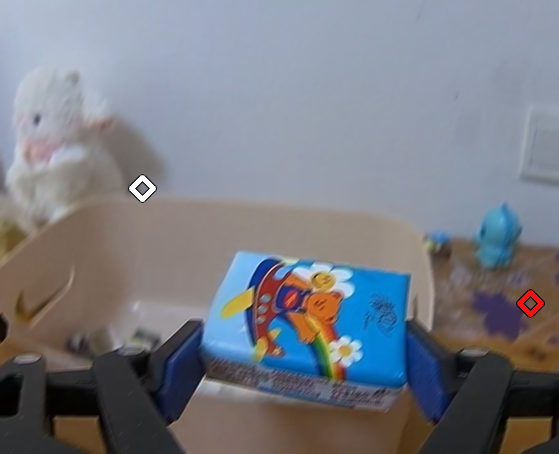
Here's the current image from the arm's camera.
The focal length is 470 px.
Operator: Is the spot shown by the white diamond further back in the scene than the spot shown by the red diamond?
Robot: yes
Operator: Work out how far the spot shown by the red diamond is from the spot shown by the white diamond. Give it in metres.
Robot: 0.519
